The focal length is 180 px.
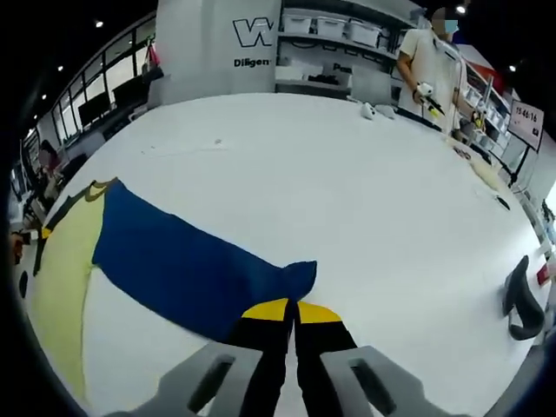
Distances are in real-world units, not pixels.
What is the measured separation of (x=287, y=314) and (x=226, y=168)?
25.9cm

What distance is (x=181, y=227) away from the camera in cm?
19.7

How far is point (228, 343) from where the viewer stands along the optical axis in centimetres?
6.1

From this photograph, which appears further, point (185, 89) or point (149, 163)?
point (185, 89)

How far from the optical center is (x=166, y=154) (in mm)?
327

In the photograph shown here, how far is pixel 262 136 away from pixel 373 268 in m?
0.340

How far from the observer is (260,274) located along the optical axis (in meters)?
0.149

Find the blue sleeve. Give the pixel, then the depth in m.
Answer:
(191,264), 0.162 m

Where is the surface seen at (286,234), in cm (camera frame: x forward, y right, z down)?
(20.7, -0.3, 2.0)

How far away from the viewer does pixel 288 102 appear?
0.616 meters

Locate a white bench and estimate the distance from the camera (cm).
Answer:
(347, 182), 28.0 cm

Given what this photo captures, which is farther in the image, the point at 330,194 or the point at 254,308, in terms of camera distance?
the point at 330,194

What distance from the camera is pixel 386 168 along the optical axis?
0.325 m

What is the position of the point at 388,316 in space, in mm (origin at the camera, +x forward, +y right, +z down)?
(145, 101, 100)

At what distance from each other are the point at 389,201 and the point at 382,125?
0.447 m

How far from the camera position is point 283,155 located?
0.321m

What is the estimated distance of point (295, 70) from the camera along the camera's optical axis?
1.401 meters

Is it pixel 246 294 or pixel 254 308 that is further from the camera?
pixel 246 294

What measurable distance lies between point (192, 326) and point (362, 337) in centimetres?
15.6
